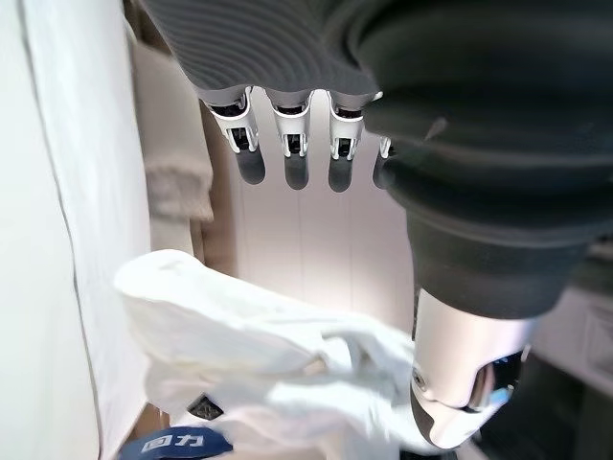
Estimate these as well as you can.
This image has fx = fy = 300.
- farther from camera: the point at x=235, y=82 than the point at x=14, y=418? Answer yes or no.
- No
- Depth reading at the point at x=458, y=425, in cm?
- 8.0 centimeters
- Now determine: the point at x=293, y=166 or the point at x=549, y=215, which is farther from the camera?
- The point at x=293, y=166
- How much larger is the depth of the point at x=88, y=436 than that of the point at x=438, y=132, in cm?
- 74.8 centimeters
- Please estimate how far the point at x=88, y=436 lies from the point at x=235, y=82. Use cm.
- 106.8 centimeters
